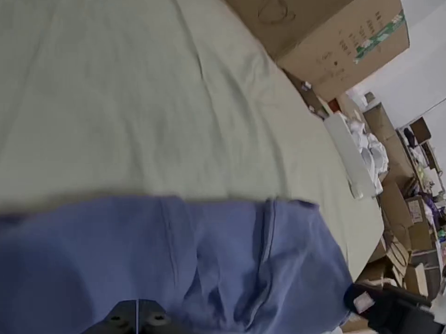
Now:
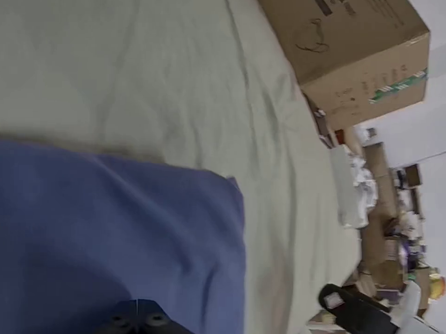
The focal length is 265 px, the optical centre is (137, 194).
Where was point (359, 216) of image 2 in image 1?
[372, 183]
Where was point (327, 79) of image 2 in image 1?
[302, 48]
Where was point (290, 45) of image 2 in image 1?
[256, 24]
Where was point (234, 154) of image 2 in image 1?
[188, 142]
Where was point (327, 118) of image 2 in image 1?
[315, 89]
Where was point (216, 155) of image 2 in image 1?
[160, 147]
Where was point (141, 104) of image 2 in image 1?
[51, 111]
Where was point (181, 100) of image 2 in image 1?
[106, 97]
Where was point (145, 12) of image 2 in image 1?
[61, 20]
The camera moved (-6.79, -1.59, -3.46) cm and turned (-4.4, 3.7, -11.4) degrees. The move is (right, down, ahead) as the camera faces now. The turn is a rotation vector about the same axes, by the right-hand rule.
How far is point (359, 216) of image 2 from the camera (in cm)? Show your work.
In image 1: (372, 183)
Lens distortion: too large to triangulate
Estimated depth ≈ 64.1 cm
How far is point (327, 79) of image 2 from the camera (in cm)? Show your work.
In image 1: (302, 48)
Lens distortion: too large to triangulate
Estimated depth ≈ 62.3 cm
